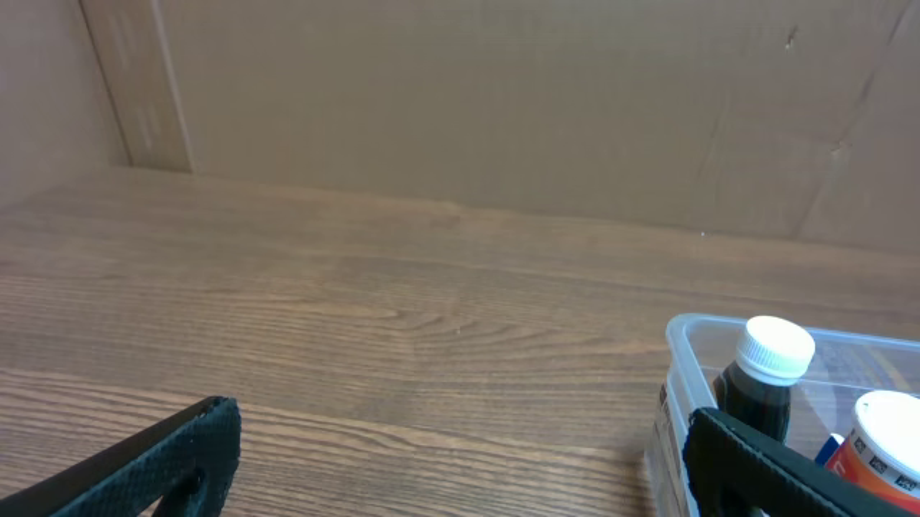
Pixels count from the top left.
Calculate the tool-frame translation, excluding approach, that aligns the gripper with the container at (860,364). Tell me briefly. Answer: Move 22.4 cm right and 9.4 cm down.
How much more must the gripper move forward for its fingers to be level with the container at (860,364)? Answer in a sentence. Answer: The container at (860,364) lies ahead of the gripper tips, along the gripper axis, by 13.6 cm.
